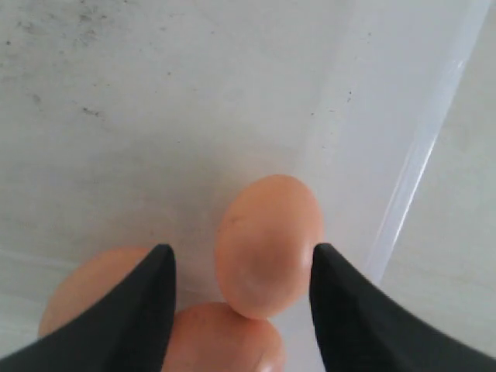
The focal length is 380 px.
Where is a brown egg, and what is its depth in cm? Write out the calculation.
Position in the image: (271, 229)
Edge pixels: (246, 316), (286, 176)
Apparent span = sqrt((286 - 246)^2 + (316 - 176)^2) = 146 px
Actual span: about 5.6 cm
Depth = focal length * actual span / apparent span = 380 * 5.6 / 146 = 14.6 cm
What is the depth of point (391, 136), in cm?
17.6
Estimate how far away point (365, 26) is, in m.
0.164
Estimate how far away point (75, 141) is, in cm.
16.1
